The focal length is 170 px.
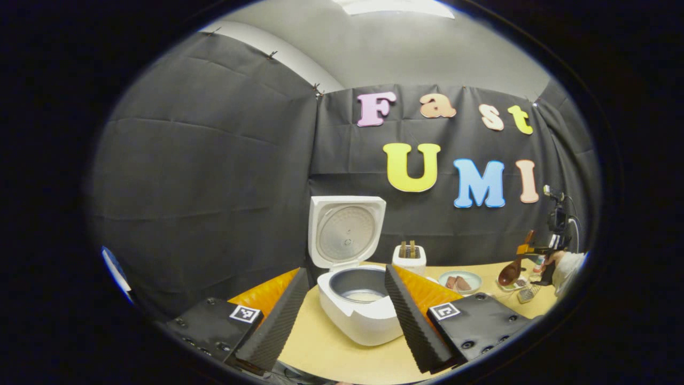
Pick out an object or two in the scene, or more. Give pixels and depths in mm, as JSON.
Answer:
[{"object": "white rice cooker", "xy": [369, 321], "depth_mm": 247}]

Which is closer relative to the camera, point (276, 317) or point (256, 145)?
point (276, 317)

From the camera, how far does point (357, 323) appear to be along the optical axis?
261mm

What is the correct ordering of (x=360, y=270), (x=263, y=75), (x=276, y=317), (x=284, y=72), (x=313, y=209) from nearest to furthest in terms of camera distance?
(x=276, y=317) < (x=313, y=209) < (x=360, y=270) < (x=263, y=75) < (x=284, y=72)

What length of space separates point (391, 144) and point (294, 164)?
0.667m

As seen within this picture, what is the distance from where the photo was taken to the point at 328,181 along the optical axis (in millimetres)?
1176

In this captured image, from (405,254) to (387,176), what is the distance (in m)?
0.582

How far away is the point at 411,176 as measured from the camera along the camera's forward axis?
0.977m

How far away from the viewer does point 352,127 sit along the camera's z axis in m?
1.168

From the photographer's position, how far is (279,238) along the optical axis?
3.207 feet

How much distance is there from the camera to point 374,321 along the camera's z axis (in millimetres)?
243

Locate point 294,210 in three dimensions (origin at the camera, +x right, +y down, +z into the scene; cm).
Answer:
(-32.2, 12.0, 111.5)

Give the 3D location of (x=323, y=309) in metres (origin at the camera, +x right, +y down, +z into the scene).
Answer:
(-0.062, 0.429, 0.445)

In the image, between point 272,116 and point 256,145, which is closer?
point 256,145

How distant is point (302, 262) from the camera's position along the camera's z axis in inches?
44.76

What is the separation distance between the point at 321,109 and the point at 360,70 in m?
2.010

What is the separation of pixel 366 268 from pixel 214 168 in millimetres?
801

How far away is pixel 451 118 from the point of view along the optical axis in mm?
880
